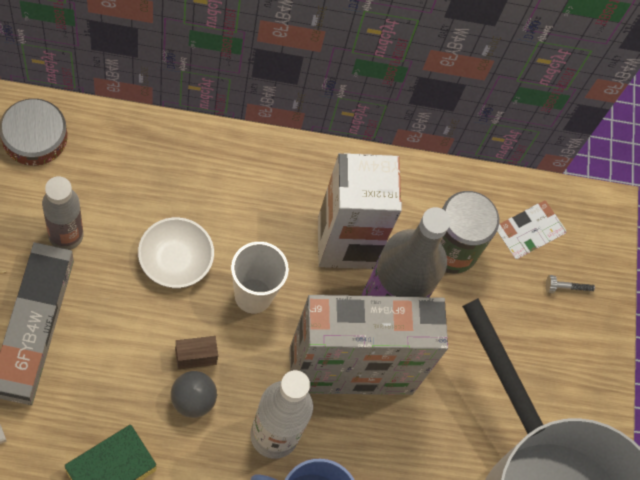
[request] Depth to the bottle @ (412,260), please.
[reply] Close to 1.4 meters.
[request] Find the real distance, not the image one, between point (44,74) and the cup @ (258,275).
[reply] Approximately 0.7 meters.
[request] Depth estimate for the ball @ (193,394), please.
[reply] It's 1.4 meters away.
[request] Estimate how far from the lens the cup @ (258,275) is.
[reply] Maybe 1.5 meters.
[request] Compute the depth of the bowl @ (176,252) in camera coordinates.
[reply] The bowl @ (176,252) sits about 1.6 meters away.
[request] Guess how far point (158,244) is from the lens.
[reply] Somewhere near 1.6 meters.
